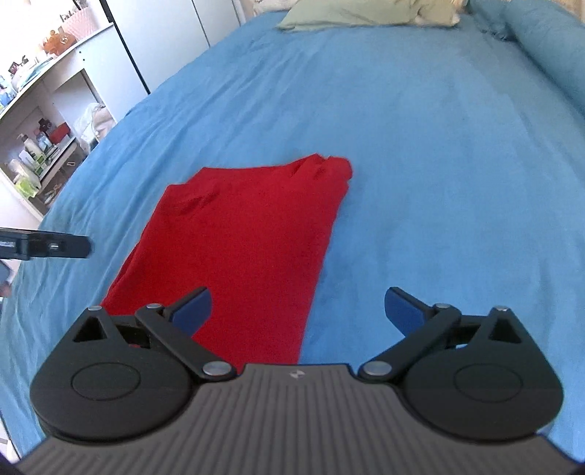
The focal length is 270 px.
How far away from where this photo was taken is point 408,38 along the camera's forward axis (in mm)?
619

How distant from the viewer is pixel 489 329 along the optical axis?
65 millimetres

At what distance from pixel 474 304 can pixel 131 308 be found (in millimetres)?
310

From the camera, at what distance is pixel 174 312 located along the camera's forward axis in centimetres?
9.1

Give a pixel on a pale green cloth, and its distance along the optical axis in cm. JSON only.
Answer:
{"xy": [350, 14], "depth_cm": 77.8}

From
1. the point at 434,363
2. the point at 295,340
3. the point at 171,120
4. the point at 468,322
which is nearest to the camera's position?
the point at 434,363

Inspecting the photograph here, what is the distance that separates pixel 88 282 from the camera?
0.964 ft

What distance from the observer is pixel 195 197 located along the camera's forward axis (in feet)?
0.944

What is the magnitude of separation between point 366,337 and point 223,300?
12.0 centimetres

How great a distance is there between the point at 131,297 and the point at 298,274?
162 millimetres

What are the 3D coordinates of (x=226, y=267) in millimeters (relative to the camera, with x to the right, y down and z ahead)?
(-62, 39, 229)

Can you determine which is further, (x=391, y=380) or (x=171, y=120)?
(x=171, y=120)

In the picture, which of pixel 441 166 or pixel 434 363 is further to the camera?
pixel 441 166

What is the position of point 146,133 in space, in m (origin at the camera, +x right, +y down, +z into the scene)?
(-0.337, -0.199, 0.518)

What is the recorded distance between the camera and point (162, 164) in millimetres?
422

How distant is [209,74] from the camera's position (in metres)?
0.667

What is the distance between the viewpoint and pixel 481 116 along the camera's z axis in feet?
1.129

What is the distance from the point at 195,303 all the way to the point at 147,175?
0.388m
